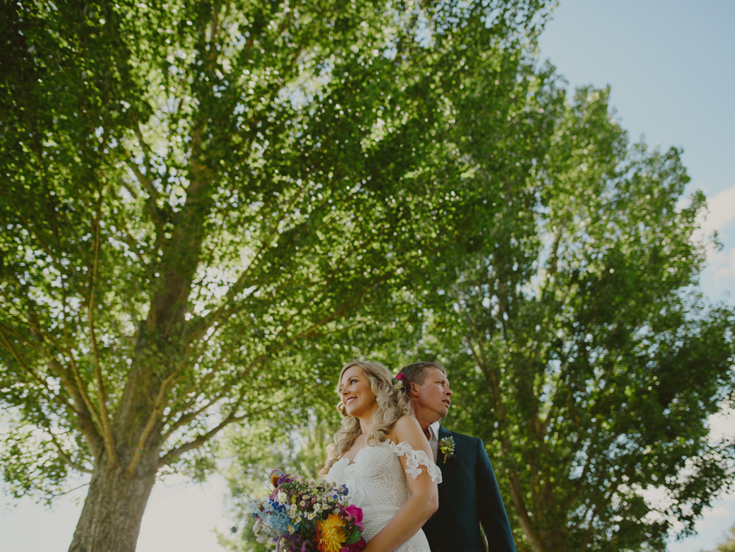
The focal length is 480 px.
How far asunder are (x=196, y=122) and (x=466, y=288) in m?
8.80

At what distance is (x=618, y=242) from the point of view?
539 inches

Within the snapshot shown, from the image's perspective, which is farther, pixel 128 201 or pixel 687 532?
pixel 687 532

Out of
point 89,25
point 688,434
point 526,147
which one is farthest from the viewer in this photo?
point 526,147

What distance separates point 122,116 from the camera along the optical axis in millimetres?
7200

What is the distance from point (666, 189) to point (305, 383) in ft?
43.0

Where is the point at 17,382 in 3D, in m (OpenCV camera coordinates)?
(-6.49, 1.98, 9.04)

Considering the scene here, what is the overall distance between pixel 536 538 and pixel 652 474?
3.31m

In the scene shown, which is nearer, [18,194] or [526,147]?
[18,194]

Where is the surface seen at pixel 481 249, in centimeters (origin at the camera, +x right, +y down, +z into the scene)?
(222, -51, 914)

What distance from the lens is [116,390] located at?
31.6 ft

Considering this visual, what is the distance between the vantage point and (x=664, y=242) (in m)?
14.5

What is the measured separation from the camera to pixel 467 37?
32.3 feet

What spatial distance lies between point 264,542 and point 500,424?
1113 cm

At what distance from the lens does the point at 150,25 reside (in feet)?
27.1

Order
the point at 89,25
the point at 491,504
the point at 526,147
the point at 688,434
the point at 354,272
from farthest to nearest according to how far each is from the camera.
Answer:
the point at 526,147, the point at 688,434, the point at 354,272, the point at 89,25, the point at 491,504

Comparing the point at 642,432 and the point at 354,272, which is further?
the point at 642,432

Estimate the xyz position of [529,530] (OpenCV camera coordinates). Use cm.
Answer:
(420, 659, 1220)

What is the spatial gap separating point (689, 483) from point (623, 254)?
5.97 metres

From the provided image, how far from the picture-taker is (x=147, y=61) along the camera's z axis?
9084 millimetres

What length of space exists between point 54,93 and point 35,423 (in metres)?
6.18

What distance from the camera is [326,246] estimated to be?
29.4ft

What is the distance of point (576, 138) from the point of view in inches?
608
